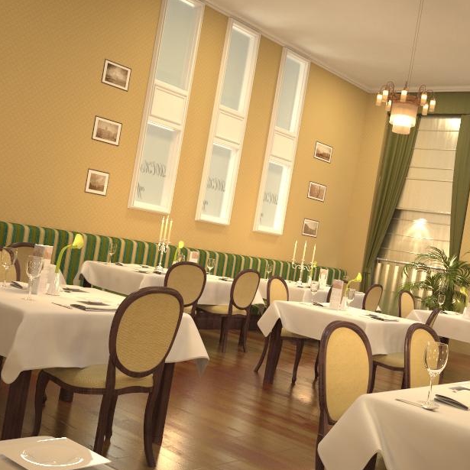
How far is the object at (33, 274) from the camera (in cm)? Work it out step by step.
Endpoints: (36, 256), (28, 300)
True size ~ 23.8 cm
Apparent size = sqrt((36 - 28)**2 + (300 - 256)**2) = 45 px
Focal length ~ 680 px
Depth = focal length * true size / apparent size = 680 * 23.8 / 45 = 359.6 cm
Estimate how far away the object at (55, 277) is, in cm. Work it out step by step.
Endpoints: (78, 233), (49, 294)
True size ~ 39.4 cm
Apparent size = sqrt((78 - 49)**2 + (294 - 233)**2) = 68 px
Depth = focal length * true size / apparent size = 680 * 39.4 / 68 = 394.0 cm
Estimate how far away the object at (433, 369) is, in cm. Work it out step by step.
Endpoints: (437, 342), (430, 408)
True size ~ 24.9 cm
Apparent size = sqrt((437 - 430)**2 + (408 - 342)**2) = 66 px
Depth = focal length * true size / apparent size = 680 * 24.9 / 66 = 256.5 cm
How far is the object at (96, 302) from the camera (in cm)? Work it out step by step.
Endpoints: (79, 301), (112, 303)
True size ~ 18.9 cm
Apparent size = sqrt((112 - 79)**2 + (303 - 301)**2) = 33 px
Depth = focal length * true size / apparent size = 680 * 18.9 / 33 = 389.5 cm
